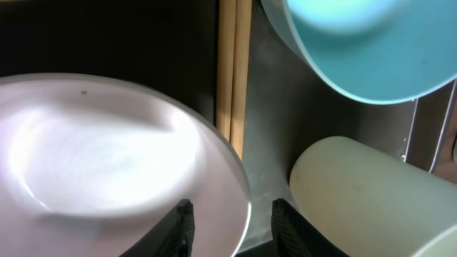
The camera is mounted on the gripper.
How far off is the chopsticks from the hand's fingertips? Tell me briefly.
Distance from the claw tips to the chopsticks is estimated at 2.6 inches.

